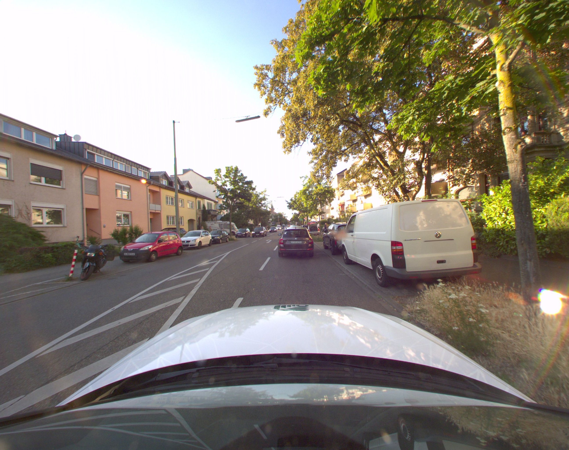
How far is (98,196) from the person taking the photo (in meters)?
20.7

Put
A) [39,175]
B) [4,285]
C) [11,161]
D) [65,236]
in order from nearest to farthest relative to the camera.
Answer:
[4,285] → [11,161] → [39,175] → [65,236]

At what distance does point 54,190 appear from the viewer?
666 inches

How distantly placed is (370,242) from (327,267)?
2.57 m

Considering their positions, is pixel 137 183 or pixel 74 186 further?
pixel 137 183

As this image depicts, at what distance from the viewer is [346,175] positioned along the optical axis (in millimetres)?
15247

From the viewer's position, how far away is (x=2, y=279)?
25.1ft

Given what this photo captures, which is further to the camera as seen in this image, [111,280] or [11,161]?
[11,161]

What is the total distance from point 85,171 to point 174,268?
19.0 m

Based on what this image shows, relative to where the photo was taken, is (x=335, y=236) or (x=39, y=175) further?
(x=39, y=175)

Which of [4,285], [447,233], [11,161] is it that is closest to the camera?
[447,233]

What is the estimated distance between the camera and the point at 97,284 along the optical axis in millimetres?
6618

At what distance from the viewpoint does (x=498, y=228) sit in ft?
22.3

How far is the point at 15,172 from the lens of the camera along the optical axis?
14.5m

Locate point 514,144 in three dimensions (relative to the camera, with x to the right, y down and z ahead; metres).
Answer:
(2.59, -0.90, 2.44)

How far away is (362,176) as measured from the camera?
60.3 feet

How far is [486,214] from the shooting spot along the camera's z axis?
7.32m

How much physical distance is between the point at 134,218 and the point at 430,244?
2971 cm

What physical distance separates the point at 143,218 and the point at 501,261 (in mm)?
31878

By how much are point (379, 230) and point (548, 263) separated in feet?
16.3

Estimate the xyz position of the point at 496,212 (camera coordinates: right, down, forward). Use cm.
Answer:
(660, -35, 676)

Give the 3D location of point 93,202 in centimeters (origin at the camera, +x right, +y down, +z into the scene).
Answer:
(-1854, -201, 2024)

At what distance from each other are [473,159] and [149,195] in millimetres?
34515
